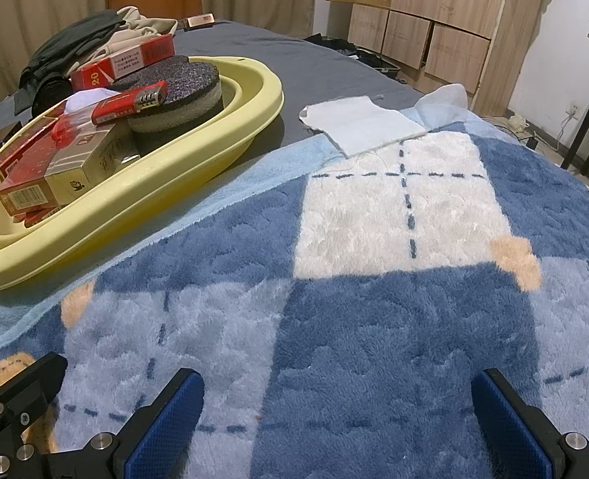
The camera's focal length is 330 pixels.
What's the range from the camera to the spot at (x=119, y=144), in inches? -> Approximately 7 in.
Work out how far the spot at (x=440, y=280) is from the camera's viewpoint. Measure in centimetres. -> Roughly 13 cm.
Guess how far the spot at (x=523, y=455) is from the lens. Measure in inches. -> Its depth is about 2 in.
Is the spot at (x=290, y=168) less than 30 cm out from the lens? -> yes
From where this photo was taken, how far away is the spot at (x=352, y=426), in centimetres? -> About 9 cm from the camera.
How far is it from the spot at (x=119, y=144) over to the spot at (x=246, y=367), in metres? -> Estimated: 0.16 m.
